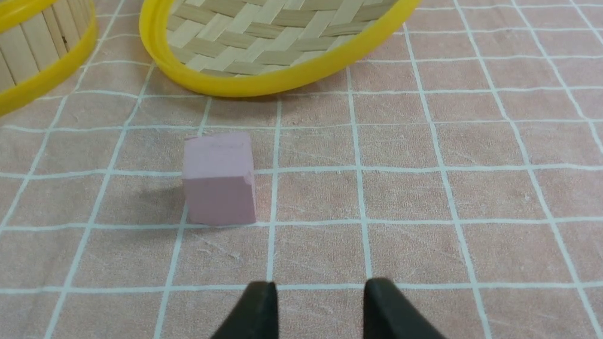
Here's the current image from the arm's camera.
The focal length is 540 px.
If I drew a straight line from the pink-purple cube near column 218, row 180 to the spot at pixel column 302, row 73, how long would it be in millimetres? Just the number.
106
